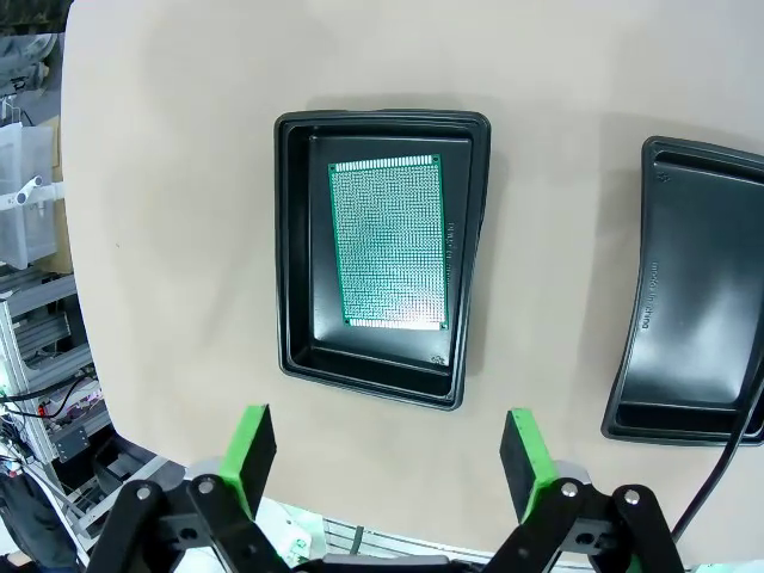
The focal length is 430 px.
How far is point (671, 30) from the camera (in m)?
0.186
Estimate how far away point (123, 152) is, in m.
0.358
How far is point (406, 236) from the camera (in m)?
0.287
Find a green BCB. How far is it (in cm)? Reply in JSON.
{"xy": [388, 242], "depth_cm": 29.3}
